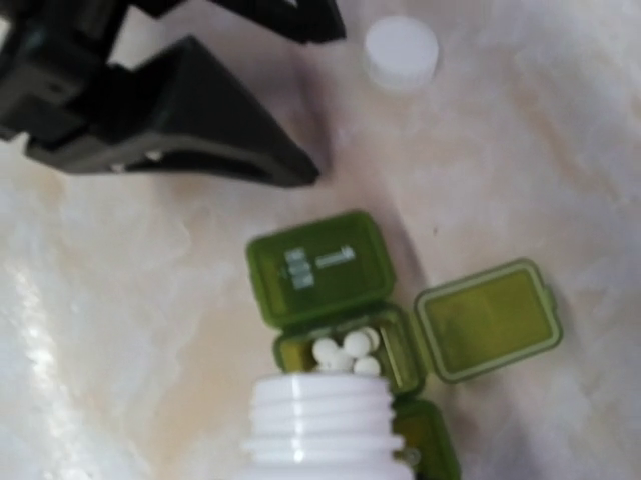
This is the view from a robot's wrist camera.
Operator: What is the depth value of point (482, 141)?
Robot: 19.0 cm.
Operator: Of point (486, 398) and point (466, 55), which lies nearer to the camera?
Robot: Point (486, 398).
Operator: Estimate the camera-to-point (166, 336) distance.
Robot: 16.5 cm.
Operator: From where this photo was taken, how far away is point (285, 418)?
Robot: 7.9 cm.
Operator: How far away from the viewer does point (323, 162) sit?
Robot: 18.7 cm.
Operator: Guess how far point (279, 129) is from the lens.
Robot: 14.2 cm.
